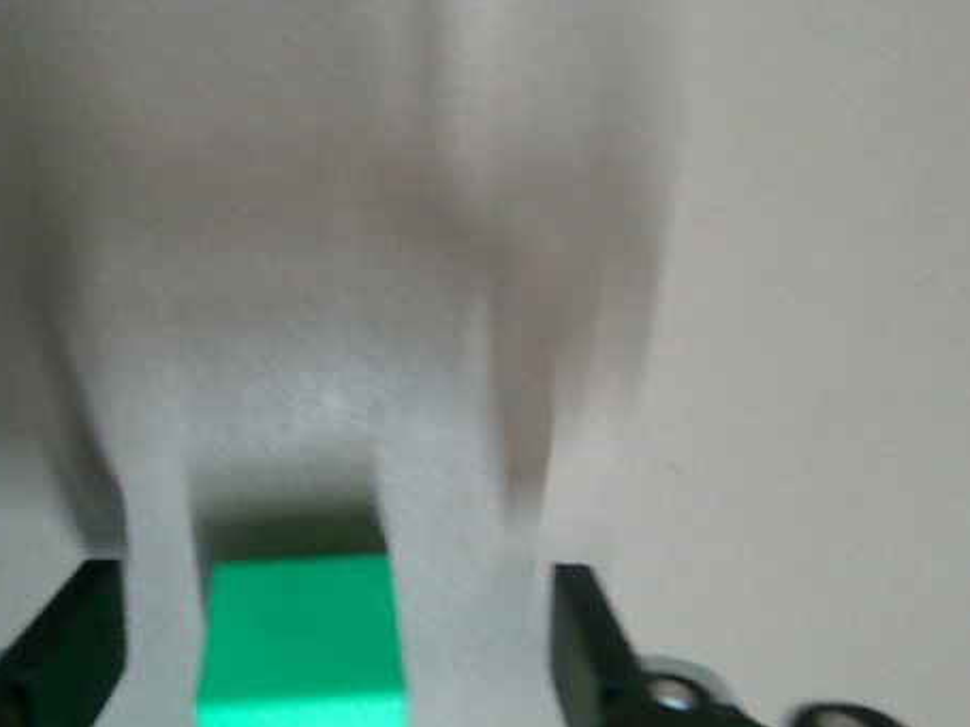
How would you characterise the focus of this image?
Soft and somewhat blurry.
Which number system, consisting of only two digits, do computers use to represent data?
The binary system.
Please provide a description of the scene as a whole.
A green block rests on a plain, pale grey surface, between two black gripper fingers at the bottom of the view. Shadows extend across the surface above the block and the fingers. The right side of the surface is largely empty.
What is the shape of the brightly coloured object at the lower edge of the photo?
The object appears to be a cube or a similar rectangular block.
Report fingertip-to-green cube at column 304, row 691 range. [cm]
3.6 centimeters.
